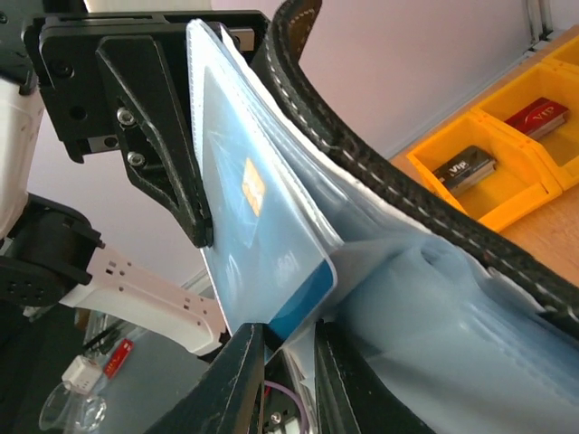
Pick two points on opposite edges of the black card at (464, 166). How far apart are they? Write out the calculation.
Real size ≈ 5.8 cm
Edges: (456, 154), (476, 183)
Size in the image = sqrt((476 - 456)^2 + (183 - 154)^2) = 35 px
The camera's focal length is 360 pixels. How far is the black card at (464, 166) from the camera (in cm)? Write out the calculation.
Depth = focal length * real size / size in the image = 360 * 5.8 / 35 = 59.7 cm
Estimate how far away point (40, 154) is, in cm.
61.0
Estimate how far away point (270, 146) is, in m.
0.077
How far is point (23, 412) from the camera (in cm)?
252.6
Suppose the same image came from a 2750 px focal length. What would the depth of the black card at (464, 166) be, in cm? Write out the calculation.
Depth = focal length * real size / size in the image = 2750 * 5.8 / 35 = 455.7 cm
